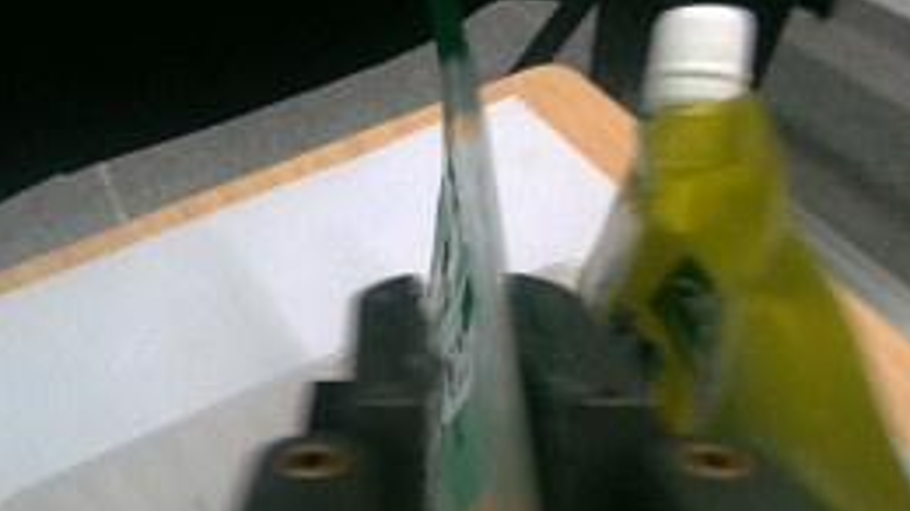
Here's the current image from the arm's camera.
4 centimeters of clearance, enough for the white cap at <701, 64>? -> Yes
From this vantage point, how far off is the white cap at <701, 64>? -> 163 millimeters
